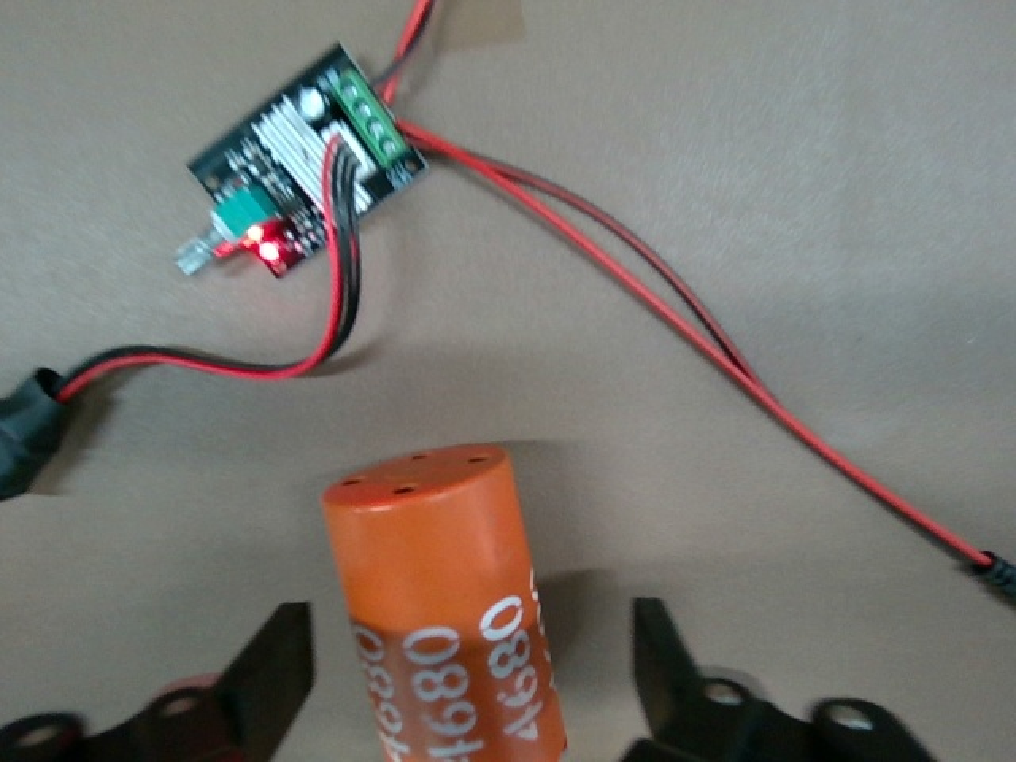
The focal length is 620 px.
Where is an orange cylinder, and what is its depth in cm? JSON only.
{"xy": [454, 611], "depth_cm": 13.2}
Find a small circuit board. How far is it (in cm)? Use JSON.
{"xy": [310, 159], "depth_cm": 14.7}
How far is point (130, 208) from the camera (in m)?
0.16
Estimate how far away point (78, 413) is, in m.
0.17
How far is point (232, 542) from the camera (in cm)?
17.3
